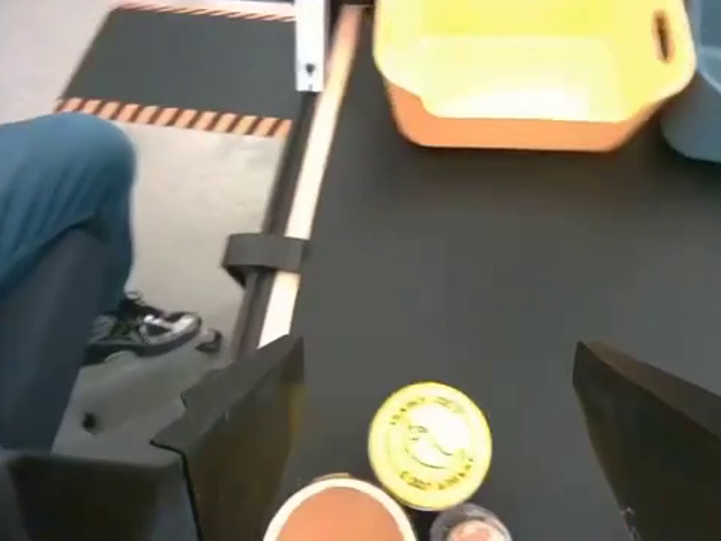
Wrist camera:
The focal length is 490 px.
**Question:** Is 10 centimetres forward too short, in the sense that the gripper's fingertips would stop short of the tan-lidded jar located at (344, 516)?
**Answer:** No

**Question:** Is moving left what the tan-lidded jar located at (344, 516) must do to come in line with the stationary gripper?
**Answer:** No

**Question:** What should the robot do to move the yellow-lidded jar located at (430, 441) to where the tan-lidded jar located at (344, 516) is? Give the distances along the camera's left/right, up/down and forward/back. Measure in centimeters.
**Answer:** left by 3.3, down by 2.7, back by 0.6

